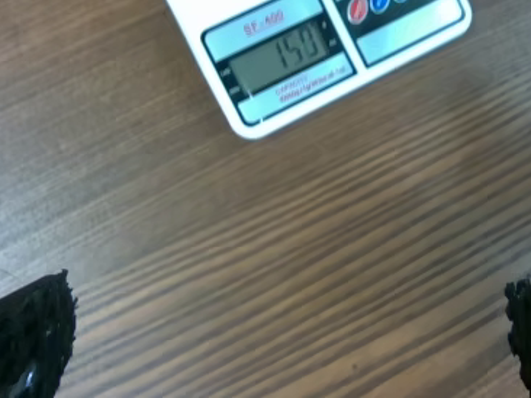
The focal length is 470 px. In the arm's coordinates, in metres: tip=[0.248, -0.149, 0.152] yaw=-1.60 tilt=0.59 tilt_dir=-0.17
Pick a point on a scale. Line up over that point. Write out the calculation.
Scale: at (309, 12)
Going straight down, the gripper lands at: (273, 238)
Offset right in the image ≈ 0.016 m
Offset up in the image ≈ 0.121 m
Image right, in the arm's axes = (cos(yaw), sin(yaw)) = (cos(-1.60), sin(-1.60)) = (-0.029, -1.000)
Image up, in the arm's axes = (-sin(yaw), cos(yaw)) = (1.000, -0.029)
Move = offset right * image right + offset up * image up = 0.016 * (-0.029, -1.000) + 0.121 * (1.000, -0.029) = (0.121, -0.020) m
Goal = tip + move = (0.248, -0.149) + (0.121, -0.020) = (0.369, -0.169) m
Distance to move = sqrt(0.121^2 + (-0.020)^2) = 0.123 m
Lined up to begin with (within 0.02 m)? 0.123 >= 0.02, so no
